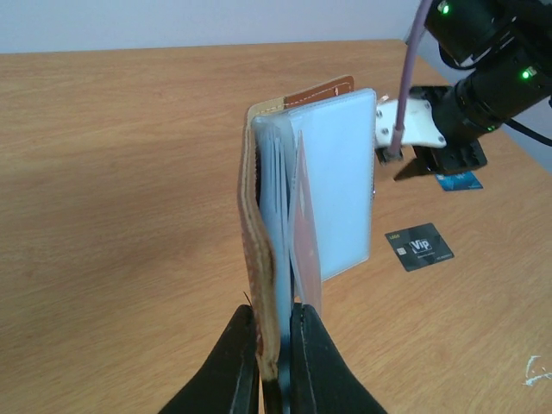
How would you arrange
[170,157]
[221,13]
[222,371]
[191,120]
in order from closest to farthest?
[222,371] → [170,157] → [191,120] → [221,13]

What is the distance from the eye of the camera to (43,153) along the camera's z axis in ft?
1.187

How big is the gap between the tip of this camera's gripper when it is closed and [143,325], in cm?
23.5

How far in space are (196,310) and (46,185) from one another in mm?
202

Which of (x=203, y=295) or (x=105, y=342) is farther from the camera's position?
(x=203, y=295)

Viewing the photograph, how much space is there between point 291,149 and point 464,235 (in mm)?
441

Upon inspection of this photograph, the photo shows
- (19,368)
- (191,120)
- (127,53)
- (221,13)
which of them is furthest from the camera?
(221,13)

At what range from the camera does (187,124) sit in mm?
445

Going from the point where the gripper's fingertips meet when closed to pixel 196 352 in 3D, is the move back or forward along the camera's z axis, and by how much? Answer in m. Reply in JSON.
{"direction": "forward", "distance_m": 0.192}

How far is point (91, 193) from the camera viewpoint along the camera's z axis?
1.147 feet

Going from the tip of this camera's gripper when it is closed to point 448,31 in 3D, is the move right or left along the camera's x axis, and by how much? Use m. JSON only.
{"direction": "right", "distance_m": 0.146}

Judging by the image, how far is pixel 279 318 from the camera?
3.07 inches

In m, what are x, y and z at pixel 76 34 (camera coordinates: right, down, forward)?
(-0.271, -0.234, 0.461)

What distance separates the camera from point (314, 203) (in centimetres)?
15.3

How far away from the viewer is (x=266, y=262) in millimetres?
77

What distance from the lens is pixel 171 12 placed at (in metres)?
0.501

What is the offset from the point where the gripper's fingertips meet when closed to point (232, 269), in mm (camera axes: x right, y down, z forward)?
(-42, 32, 246)

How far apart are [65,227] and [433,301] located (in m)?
0.396

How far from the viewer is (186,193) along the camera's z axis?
1.248 feet

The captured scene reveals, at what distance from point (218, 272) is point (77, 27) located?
393 millimetres

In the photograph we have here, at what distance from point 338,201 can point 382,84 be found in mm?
563

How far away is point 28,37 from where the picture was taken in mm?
436

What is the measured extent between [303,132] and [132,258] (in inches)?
9.88

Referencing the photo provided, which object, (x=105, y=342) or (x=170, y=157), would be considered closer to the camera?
(x=105, y=342)

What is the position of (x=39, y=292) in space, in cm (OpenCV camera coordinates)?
(-19.8, 7.5, 28.3)

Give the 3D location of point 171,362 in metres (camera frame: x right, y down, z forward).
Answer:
(-0.085, 0.131, 0.278)
